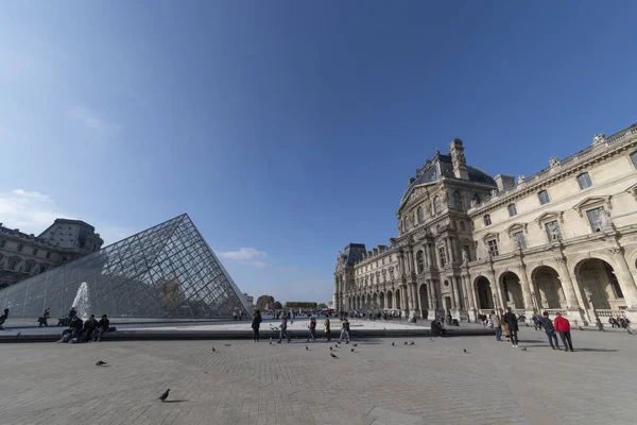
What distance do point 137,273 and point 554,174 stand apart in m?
40.4

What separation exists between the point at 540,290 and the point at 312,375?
99.2ft

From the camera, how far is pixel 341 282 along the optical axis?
7688 centimetres

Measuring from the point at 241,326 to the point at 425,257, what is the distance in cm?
2742

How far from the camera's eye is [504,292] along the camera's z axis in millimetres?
29734

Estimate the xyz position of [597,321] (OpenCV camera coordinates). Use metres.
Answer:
(19.11, 7.46, 18.08)

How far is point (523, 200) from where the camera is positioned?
28156 millimetres

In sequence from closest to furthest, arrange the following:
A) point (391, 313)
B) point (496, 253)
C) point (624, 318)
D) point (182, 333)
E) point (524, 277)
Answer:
point (182, 333) < point (624, 318) < point (524, 277) < point (496, 253) < point (391, 313)

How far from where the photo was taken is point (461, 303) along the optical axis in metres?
31.7

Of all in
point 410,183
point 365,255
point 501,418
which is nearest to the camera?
point 501,418

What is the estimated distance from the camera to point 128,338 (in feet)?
40.9

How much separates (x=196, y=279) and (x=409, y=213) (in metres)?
34.9

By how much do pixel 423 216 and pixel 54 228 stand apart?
87.0 meters

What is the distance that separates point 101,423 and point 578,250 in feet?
97.9

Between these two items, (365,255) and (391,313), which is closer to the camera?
(391,313)

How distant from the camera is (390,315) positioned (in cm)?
4025

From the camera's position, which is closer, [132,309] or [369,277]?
[132,309]

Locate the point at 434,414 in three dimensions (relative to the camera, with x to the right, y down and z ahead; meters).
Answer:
(1.76, 3.05, 3.98)

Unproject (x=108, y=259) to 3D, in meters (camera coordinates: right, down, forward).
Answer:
(-20.54, 4.63, 25.83)

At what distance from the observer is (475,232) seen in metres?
34.1

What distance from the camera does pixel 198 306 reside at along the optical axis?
2536cm

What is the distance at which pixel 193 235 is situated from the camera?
1272 inches

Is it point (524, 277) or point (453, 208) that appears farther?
point (453, 208)
